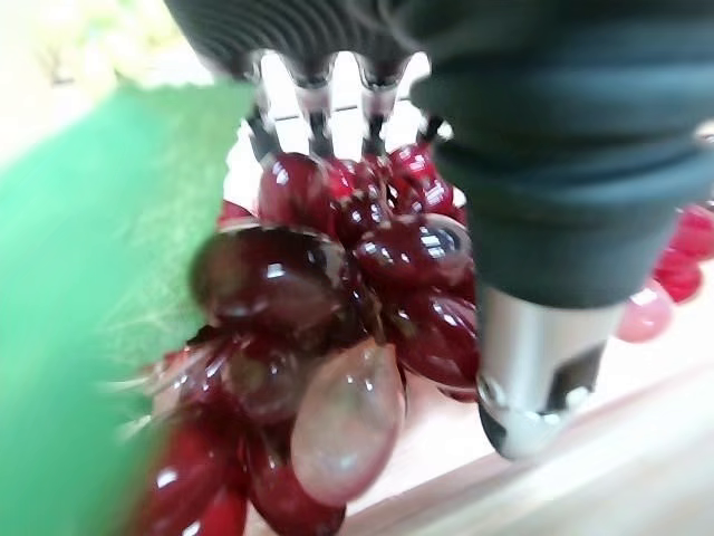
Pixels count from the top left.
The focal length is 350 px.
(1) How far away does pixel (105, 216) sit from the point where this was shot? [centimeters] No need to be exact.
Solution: 9 cm.
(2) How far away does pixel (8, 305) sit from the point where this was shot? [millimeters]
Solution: 77 mm.
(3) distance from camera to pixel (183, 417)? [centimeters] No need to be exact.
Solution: 9 cm.
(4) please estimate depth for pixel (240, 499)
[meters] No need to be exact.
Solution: 0.09 m.
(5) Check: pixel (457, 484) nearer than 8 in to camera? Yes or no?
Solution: Yes.
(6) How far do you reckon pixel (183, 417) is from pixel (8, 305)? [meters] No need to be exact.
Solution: 0.05 m.
